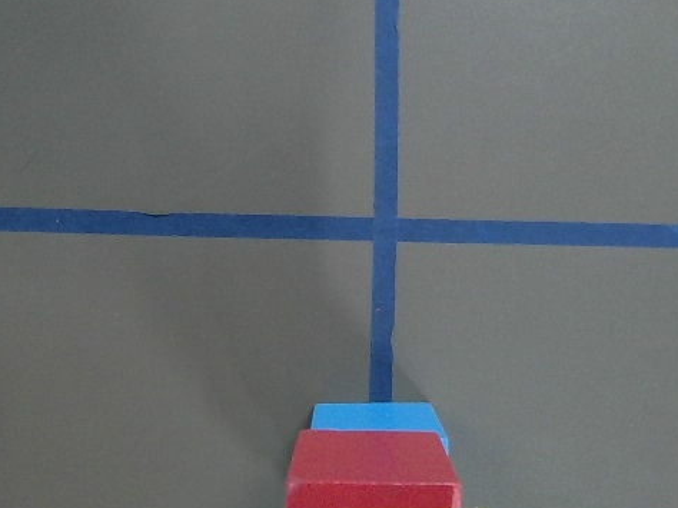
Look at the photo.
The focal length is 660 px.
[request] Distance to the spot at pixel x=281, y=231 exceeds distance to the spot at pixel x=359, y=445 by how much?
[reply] 6.3 cm
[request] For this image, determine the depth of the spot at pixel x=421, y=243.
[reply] 28.0 cm
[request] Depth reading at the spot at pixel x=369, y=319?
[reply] 28.1 cm
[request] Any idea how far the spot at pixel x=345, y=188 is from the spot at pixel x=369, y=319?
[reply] 5.6 cm
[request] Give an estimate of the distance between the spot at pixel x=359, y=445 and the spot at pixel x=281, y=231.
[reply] 10.1 cm
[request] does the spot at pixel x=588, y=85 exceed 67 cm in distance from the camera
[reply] Nope
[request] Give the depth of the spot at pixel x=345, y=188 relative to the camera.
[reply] 27.8 cm
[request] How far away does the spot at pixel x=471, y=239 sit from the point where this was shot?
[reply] 28.0 cm
